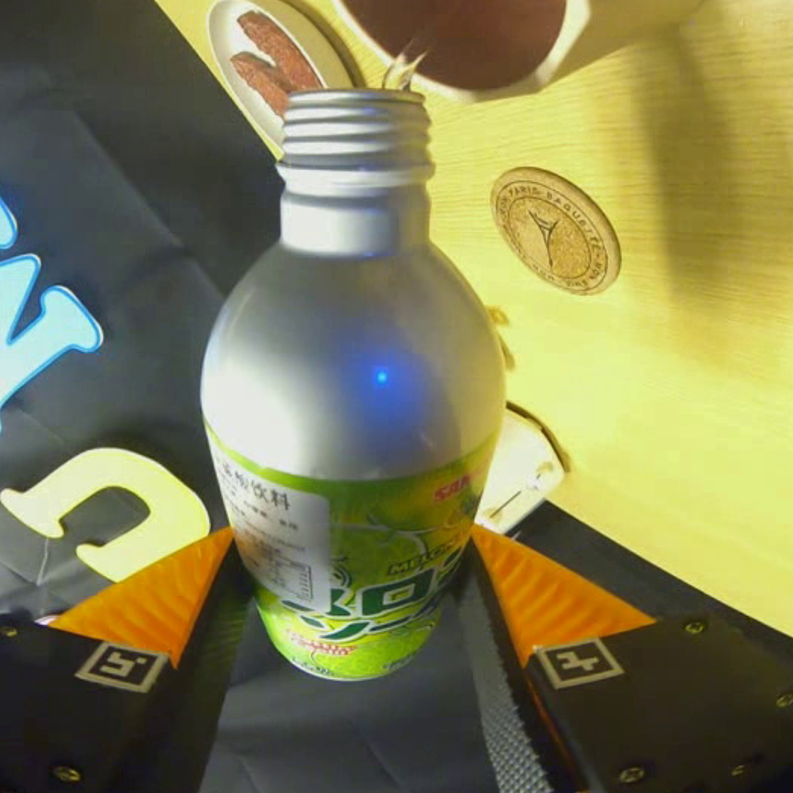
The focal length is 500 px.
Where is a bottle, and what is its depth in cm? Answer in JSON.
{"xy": [349, 390], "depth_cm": 7.8}
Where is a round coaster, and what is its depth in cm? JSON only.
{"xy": [558, 231], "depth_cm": 27.8}
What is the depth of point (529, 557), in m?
0.12
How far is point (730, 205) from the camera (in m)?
0.17
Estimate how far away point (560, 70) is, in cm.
8.1
